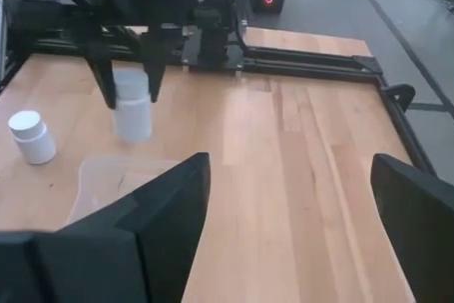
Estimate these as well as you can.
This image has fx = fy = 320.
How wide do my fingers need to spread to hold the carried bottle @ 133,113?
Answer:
1.4 inches
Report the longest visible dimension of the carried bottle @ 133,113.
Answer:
3.1 inches
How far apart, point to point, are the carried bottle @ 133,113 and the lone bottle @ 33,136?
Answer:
7.7 inches
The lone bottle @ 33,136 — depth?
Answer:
16.6 inches
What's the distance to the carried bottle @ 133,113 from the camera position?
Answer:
12.9 inches
